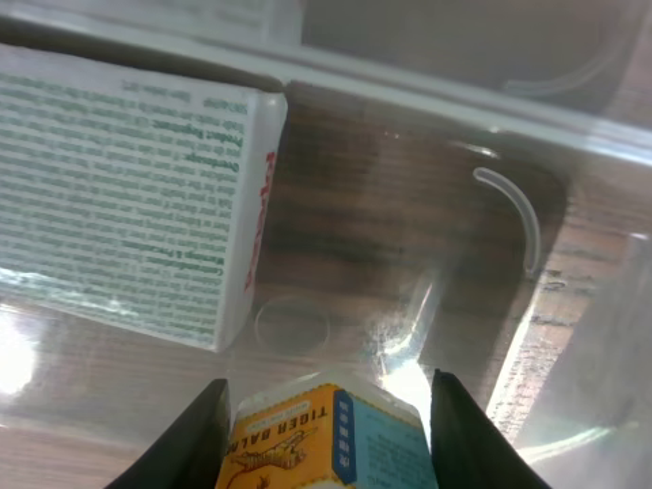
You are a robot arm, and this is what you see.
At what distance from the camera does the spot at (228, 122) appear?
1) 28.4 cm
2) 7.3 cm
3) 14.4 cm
2) 7.3 cm
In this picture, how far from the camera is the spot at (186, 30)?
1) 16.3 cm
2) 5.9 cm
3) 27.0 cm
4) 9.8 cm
4) 9.8 cm
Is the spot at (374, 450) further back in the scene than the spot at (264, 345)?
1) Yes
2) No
2) No
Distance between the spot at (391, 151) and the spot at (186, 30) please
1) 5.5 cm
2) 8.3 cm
1) 5.5 cm
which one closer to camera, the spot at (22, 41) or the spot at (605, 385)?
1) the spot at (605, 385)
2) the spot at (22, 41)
2) the spot at (22, 41)
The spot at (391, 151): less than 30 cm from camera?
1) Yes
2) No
1) Yes
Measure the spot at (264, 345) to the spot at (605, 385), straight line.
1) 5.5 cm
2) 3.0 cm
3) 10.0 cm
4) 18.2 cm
3) 10.0 cm
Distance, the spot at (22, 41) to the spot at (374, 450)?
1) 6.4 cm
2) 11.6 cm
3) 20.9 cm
2) 11.6 cm
